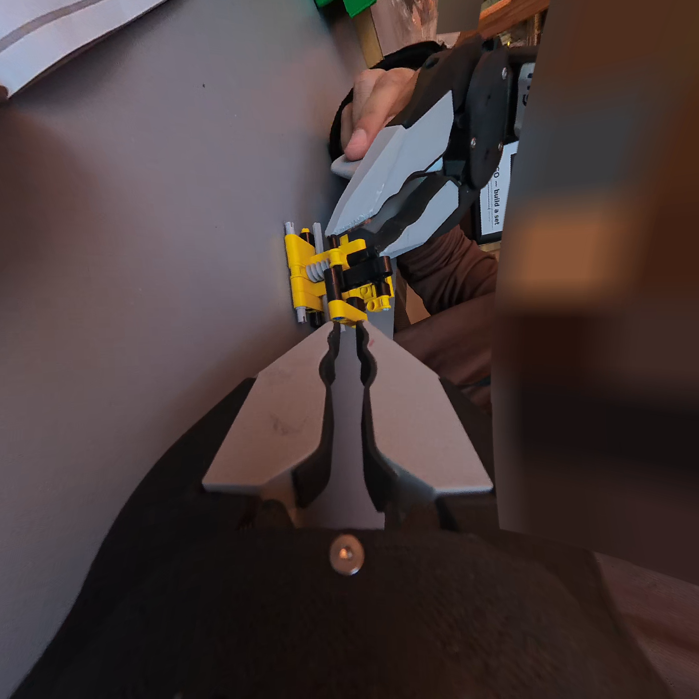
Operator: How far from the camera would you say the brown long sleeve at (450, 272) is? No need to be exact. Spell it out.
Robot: Forty-two centimetres.
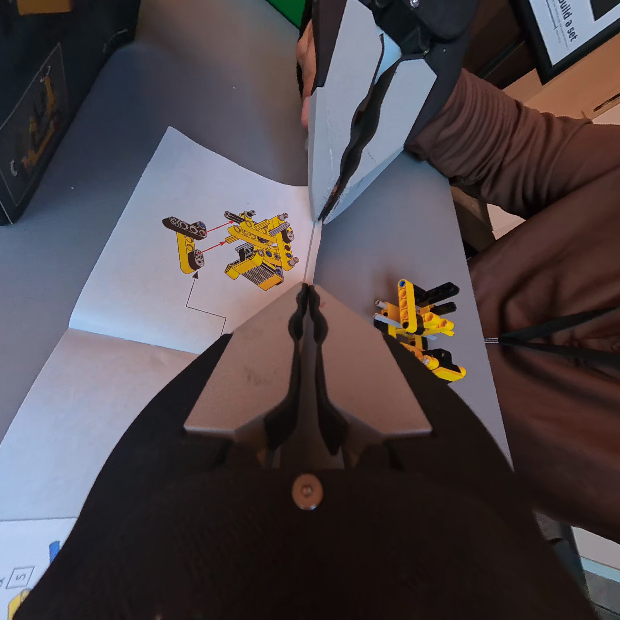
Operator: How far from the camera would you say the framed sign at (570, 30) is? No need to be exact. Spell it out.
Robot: Fifty-two centimetres.
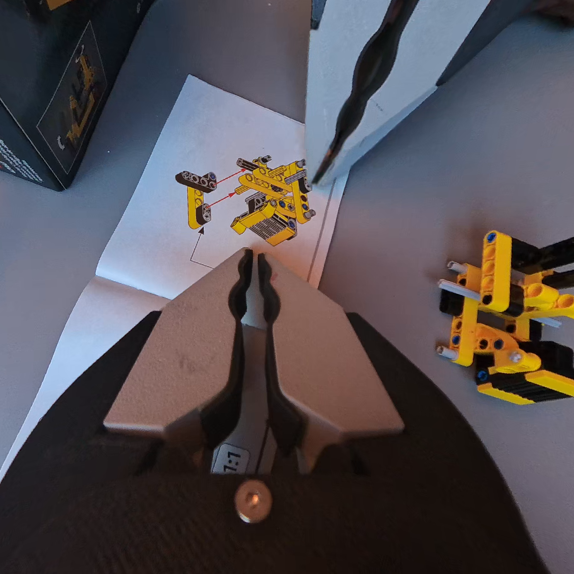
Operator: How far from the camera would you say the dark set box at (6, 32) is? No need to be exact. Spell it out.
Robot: Eight centimetres.
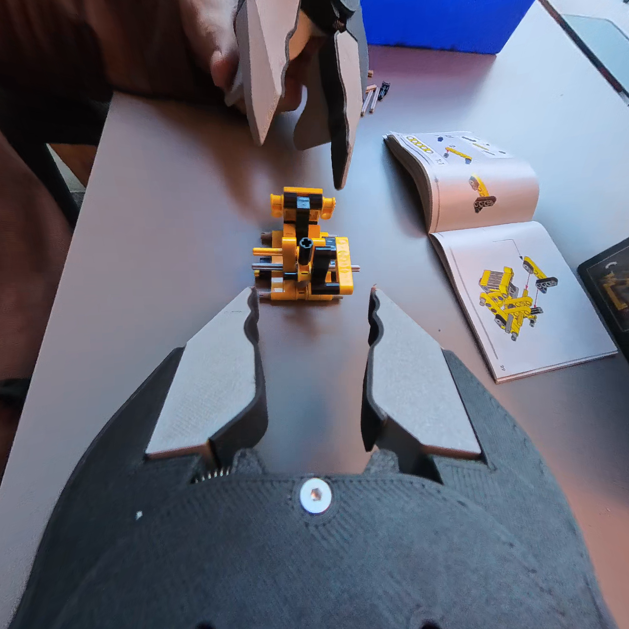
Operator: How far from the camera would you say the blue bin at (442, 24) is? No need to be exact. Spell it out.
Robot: Thirty-one centimetres.
